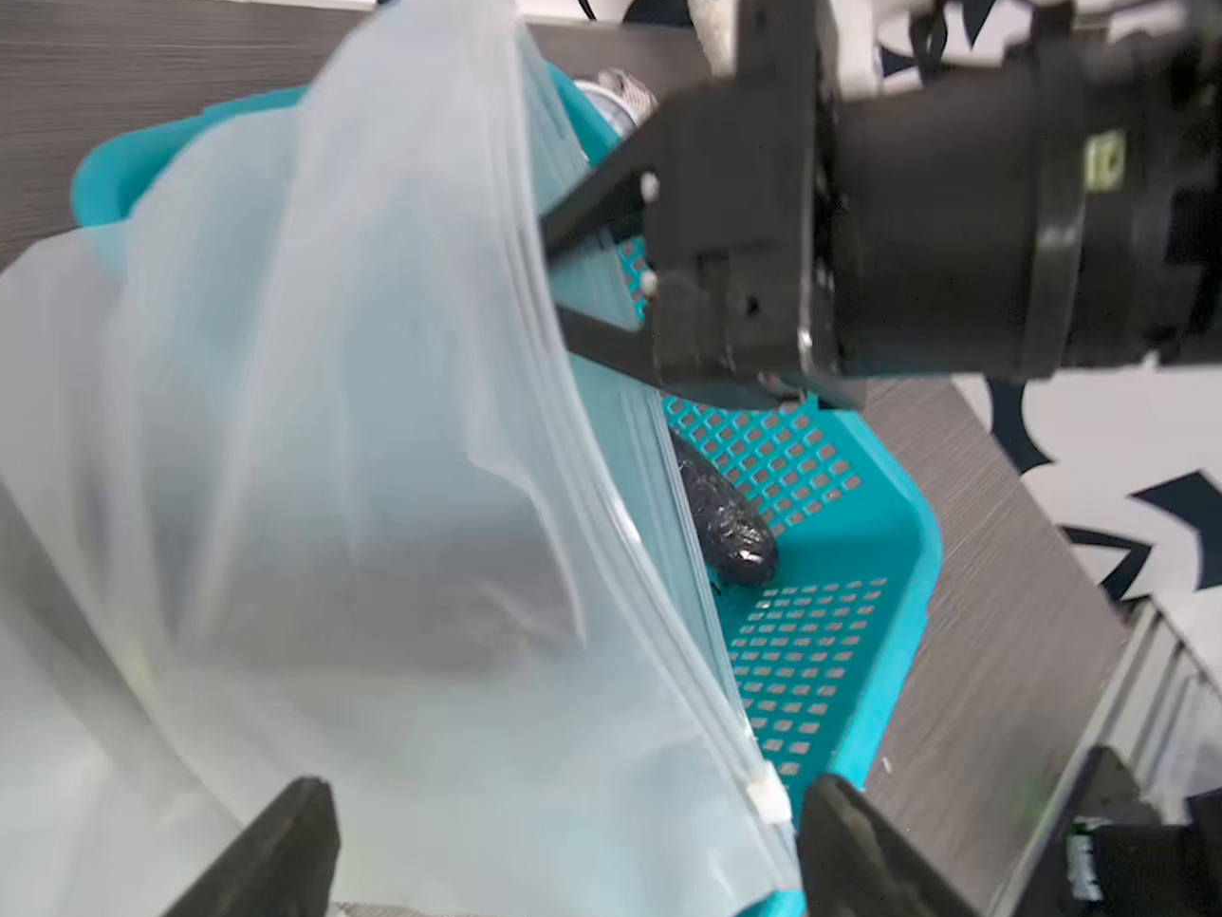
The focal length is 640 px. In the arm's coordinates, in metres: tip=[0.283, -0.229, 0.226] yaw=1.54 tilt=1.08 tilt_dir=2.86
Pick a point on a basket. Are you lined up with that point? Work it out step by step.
Basket: pixel (820, 634)
Going straight down, the gripper lands at: (339, 848)
Gap right in the image: about 0.211 m
Gap up in the image: about 0.089 m
Image right, in the arm's axes = (cos(yaw), sin(yaw)) = (cos(1.54), sin(1.54)) = (0.031, 1.000)
Image up, in the arm's axes = (-sin(yaw), cos(yaw)) = (-1.000, 0.031)
Move = gap right * image right + gap up * image up = 0.211 * (0.031, 1.000) + 0.089 * (-1.000, 0.031) = (-0.082, 0.214) m
New position = tip + move = (0.283, -0.229) + (-0.082, 0.214) = (0.201, -0.015) m
Distance to move = sqrt((-0.082)^2 + 0.214^2) = 0.229 m
Lined up (within 0.02 m)? 0.229 >= 0.02, so no
